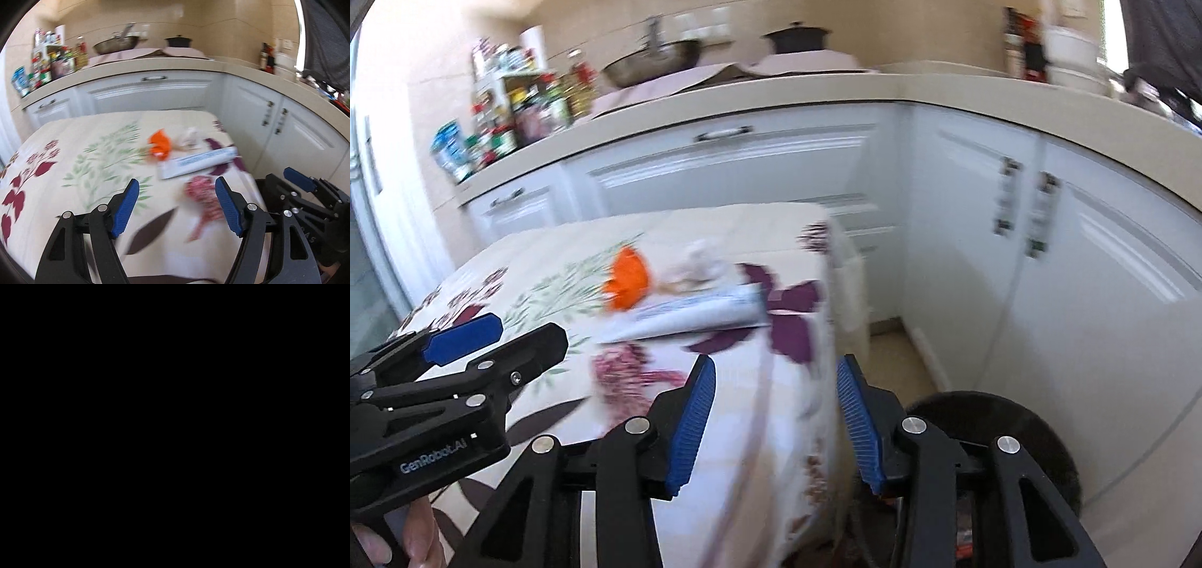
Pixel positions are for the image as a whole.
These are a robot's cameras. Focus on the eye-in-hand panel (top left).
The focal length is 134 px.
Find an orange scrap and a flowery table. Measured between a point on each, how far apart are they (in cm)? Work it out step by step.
Orange scrap: at (159, 145), depth ≈ 23.5 cm
Flowery table: at (65, 157), depth ≈ 23.5 cm
Gap in the image plane ≈ 23.5 cm
Depth gap = 23.5 − 23.5 = 0.0 cm
Straight-line distance = √(gap in the image plane² + depth gap²) = √(23.5² + 0.0²) = 23.5 cm
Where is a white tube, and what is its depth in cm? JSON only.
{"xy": [197, 163], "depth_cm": 21.7}
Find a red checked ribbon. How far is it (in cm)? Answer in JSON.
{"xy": [203, 196], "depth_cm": 15.8}
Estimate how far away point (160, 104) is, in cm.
68.0
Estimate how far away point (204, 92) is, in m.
0.72
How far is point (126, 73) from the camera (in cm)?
52.3
